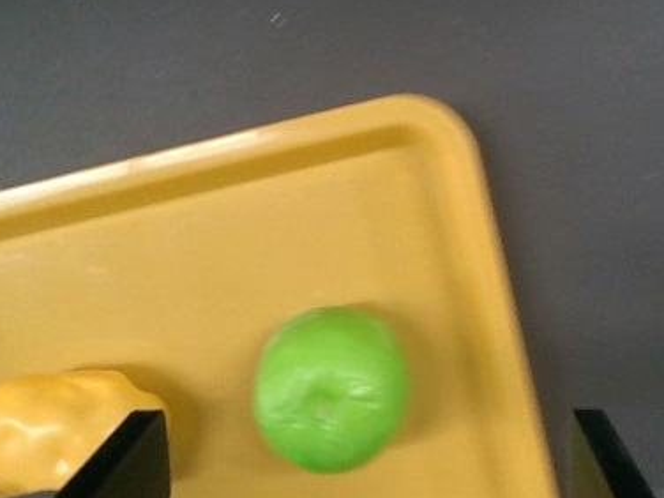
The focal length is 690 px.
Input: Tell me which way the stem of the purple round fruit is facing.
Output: The round fruit is green, not purple.
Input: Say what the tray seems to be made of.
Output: The tray seems to be made of smooth, glossy plastic.
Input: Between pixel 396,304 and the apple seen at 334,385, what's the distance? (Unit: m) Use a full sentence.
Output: Between pixel 396,304 and the apple seen at 334,385, the distance is 0.070 m.
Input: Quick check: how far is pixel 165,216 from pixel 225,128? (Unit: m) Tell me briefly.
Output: Straight-line distance, pixel 165,216 to pixel 225,128: 0.056 m.
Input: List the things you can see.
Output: I can see a yellow tray, a green apple-like fruit, a lumpy yellow object, a dark grey surface and the dark tips of a gripper.
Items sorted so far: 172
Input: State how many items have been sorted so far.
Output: So far, 172 items have been sorted.
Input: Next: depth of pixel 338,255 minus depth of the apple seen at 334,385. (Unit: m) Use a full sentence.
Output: With the apple seen at 334,385 set to zero depth, pixel 338,255 sits at 0.055 m.
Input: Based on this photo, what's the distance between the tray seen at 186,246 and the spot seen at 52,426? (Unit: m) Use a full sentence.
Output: Measured in 3D, the distance from the tray seen at 186,246 to the spot seen at 52,426 is 0.103 m.
